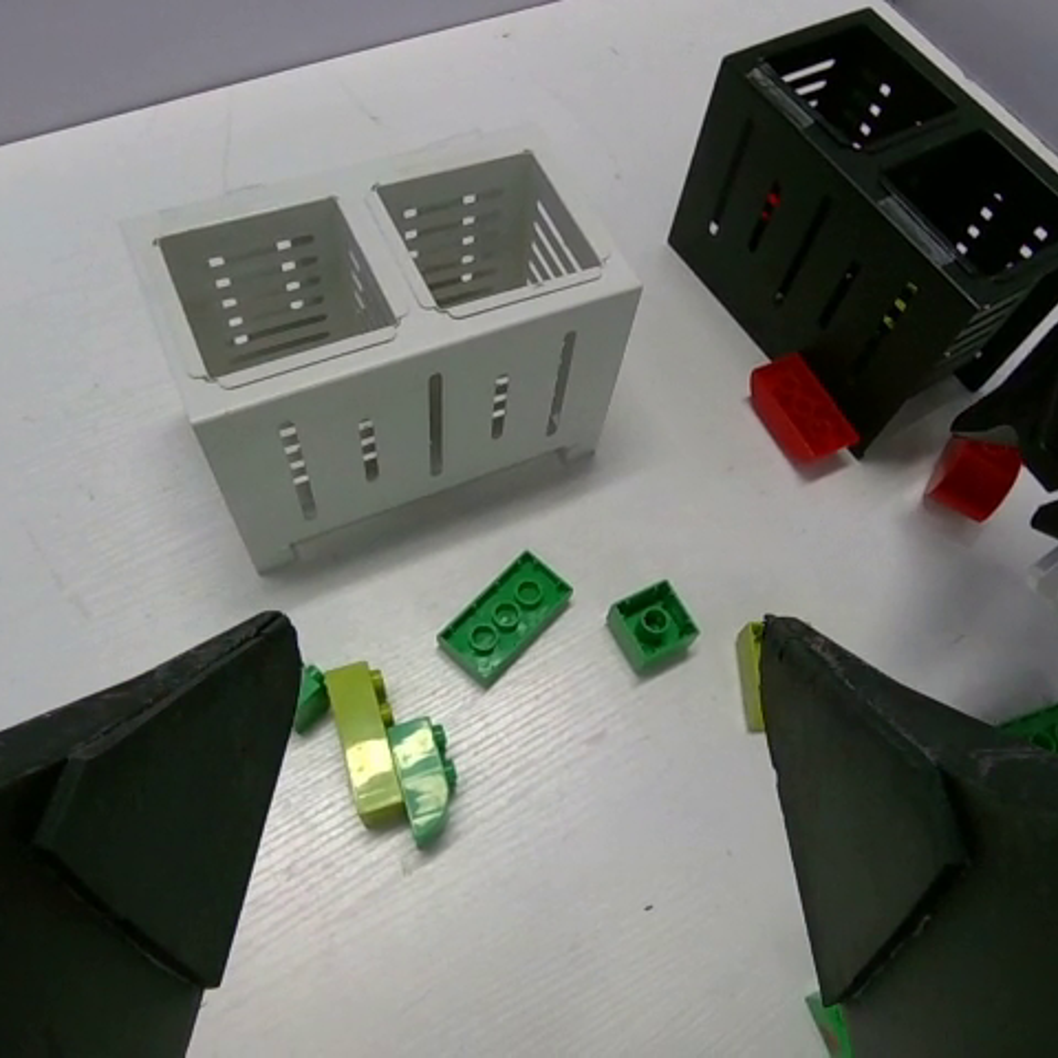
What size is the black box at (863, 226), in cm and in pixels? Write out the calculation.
Actual span ≈ 22.7 cm
Opposite edges: (714, 90), (1005, 356)
Apparent span = √((1005 − 714)² + (356 − 90)²) = 394 px
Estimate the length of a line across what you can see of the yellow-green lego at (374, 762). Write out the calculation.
Actual span ≈ 6.8 cm
Opposite edges: (350, 666), (389, 822)
Apparent span = √((389 − 350)² + (822 − 666)²) = 161 px
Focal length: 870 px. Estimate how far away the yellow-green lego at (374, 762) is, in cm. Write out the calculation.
Depth = focal length × actual span / apparent span = 870 × 6.8 / 161 = 36.7 cm
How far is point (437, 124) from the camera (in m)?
0.577
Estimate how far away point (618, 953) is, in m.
0.367
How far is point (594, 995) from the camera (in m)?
0.359
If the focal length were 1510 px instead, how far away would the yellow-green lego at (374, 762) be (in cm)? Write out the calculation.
Depth = focal length × actual span / apparent span = 1510 × 6.8 / 161 = 63.8 cm
